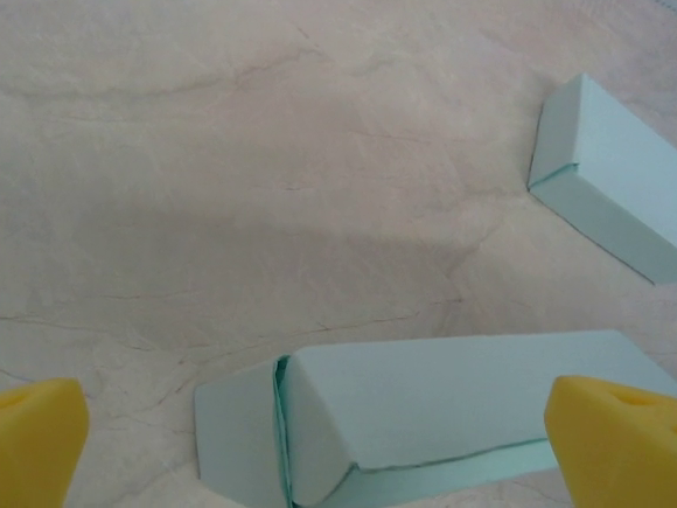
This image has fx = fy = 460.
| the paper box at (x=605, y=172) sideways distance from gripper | Right: 0.21 m. |
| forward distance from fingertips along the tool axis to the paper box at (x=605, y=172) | 0.24 m. |
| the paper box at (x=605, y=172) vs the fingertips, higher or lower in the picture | Higher. |
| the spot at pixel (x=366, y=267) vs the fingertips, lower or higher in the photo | Higher. |
